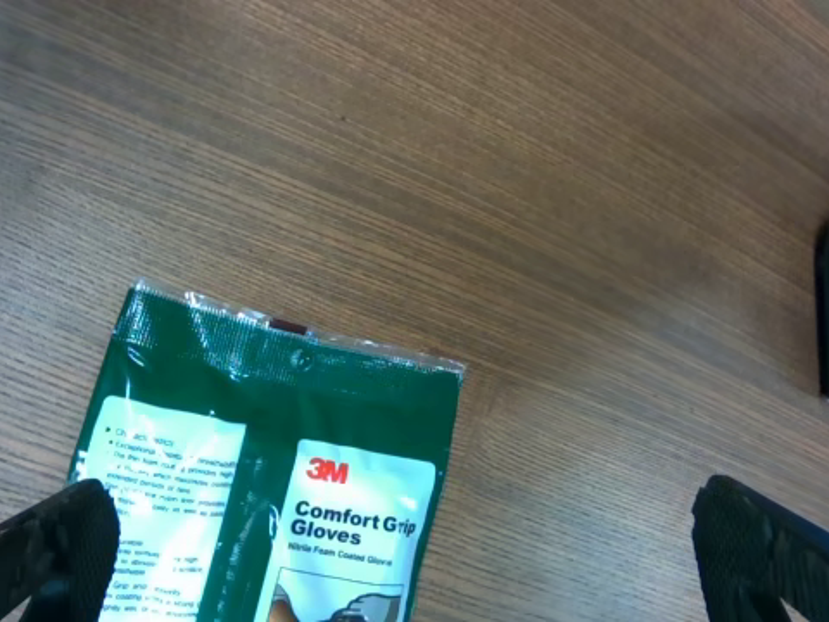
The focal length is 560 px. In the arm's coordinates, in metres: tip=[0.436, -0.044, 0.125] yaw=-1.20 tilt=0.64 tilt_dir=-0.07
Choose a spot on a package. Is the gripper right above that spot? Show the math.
Package: at (266, 431)
Spot straight below the gripper: (306, 436)
Error right in the image ≈ -0.014 m
Error up in the image ≈ 0.001 m
Image right, in the arm's axes = (cos(yaw), sin(yaw)) = (cos(-1.20), sin(-1.20)) = (0.362, -0.932)
Image up, in the arm's axes = (-sin(yaw), cos(yaw)) = (0.932, 0.362)
Move = error right × image right + error up × image up = -0.014 × (0.362, -0.932) + 0.001 × (0.932, 0.362) = (-0.004, 0.013) m
Target = tip + move = (0.436, -0.044) + (-0.004, 0.013) = (0.432, -0.031) m
Distance to move = √((-0.004)² + 0.013²) = 0.014 m
Lined up (within 0.02 m)? 0.014 < 0.02, so yes
